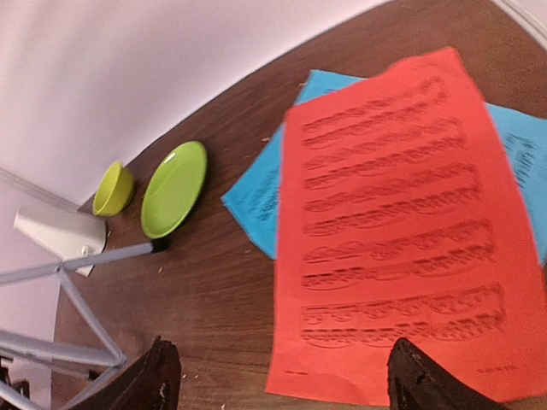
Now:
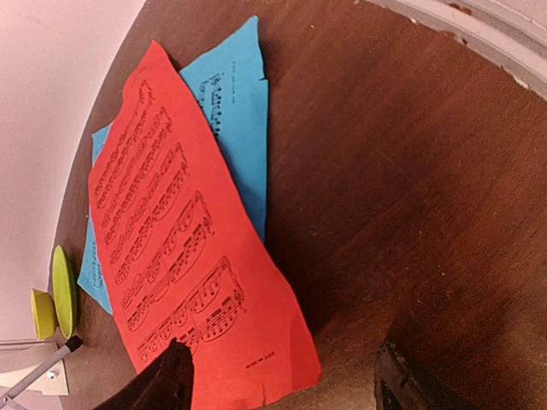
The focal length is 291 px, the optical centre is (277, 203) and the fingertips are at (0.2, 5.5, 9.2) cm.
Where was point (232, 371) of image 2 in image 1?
[460, 370]
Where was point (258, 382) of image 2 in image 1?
[487, 385]
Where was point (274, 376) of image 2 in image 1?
[509, 384]
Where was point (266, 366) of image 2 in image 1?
[502, 375]
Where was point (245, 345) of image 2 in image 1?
[486, 355]
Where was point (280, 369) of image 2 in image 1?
[518, 381]
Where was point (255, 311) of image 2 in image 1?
[510, 334]
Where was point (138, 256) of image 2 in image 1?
[368, 227]
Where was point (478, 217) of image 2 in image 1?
out of view
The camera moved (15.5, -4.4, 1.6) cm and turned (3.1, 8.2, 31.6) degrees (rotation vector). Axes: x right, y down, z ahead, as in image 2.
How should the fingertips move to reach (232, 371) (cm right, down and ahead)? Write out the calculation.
In image 1: (460, 370)
Lens distortion: too large to triangulate
Depth by eye ≈ 13.3 cm
Right of the camera ≈ -2.3 cm
Down from the camera ≈ 8.8 cm
From the fingertips = (right, down, depth) - fingertips = (-2.3, 8.8, 13.3) - (0.2, 5.5, 9.2) = (-2.5, 3.3, 4.1) cm
Between the fingers? no
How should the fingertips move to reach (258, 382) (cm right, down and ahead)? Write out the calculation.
In image 1: (487, 385)
Lens distortion: too large to triangulate
Depth by eye ≈ 11.8 cm
Right of the camera ≈ -0.9 cm
Down from the camera ≈ 8.4 cm
From the fingertips = (right, down, depth) - fingertips = (-0.9, 8.4, 11.8) - (0.2, 5.5, 9.2) = (-1.1, 2.9, 2.6) cm
Between the fingers? no
